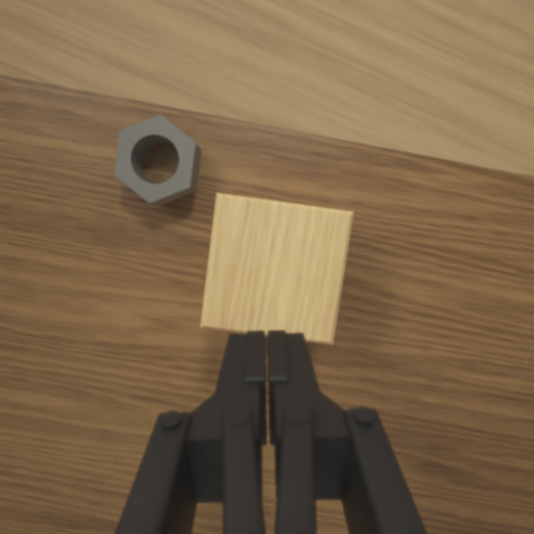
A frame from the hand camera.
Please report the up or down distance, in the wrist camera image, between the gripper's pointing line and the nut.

up: 1.6 inches

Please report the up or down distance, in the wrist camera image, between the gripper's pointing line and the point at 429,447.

down: 4.8 inches

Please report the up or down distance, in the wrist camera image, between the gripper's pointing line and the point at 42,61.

up: 3.2 inches

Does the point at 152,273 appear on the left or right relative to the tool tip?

left

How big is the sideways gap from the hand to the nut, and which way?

left: 2.6 inches

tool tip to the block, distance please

2.1 inches

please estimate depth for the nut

8.1 inches

